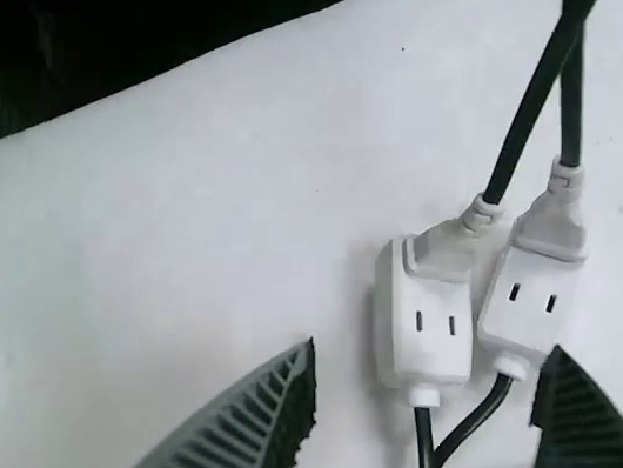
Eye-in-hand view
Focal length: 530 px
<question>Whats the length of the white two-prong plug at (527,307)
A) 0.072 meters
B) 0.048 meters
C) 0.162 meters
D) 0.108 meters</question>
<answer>A</answer>
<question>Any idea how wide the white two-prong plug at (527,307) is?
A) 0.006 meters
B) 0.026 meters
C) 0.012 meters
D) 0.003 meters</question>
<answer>B</answer>
